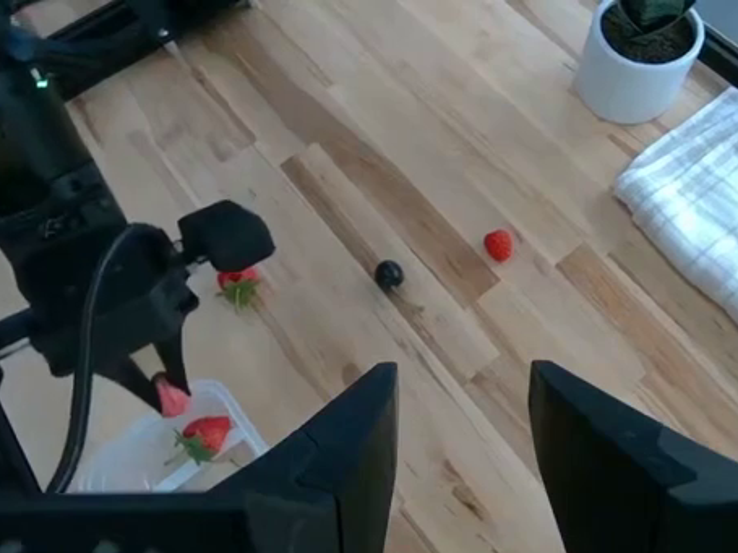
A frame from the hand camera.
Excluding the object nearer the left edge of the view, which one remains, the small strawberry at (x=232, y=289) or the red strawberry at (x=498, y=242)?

the red strawberry

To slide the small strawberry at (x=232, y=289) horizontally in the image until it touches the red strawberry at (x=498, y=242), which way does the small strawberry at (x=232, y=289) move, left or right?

right

